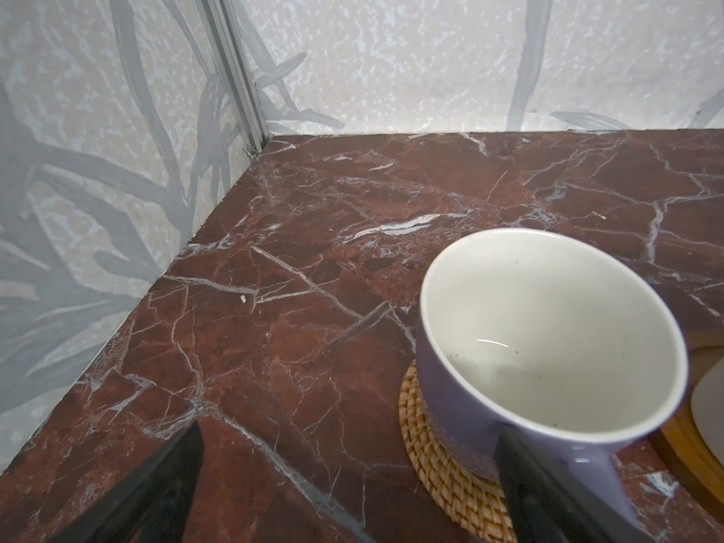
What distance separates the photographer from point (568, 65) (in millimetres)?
378

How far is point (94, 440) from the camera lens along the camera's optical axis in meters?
0.192

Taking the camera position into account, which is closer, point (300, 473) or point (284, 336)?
point (300, 473)

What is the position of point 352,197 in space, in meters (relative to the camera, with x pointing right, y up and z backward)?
(-0.012, 0.077, -0.342)

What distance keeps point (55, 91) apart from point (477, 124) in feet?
1.536

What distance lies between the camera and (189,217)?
400 millimetres

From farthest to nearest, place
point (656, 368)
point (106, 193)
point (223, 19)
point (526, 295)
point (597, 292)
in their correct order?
point (223, 19)
point (106, 193)
point (526, 295)
point (597, 292)
point (656, 368)

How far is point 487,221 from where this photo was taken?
29.3cm

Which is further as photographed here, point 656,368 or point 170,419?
point 170,419

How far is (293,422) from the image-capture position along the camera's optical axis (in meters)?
0.190

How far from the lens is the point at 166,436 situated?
0.625 feet

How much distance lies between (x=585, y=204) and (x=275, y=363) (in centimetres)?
30.8

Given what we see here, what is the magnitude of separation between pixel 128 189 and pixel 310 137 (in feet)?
0.793

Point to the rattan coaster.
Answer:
[437,451]

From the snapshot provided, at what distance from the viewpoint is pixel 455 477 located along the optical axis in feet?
0.524

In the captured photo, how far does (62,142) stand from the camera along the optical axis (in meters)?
0.255

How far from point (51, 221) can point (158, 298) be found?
107 millimetres

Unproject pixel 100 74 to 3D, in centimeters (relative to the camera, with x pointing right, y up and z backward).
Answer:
(-25.0, 17.6, -28.0)
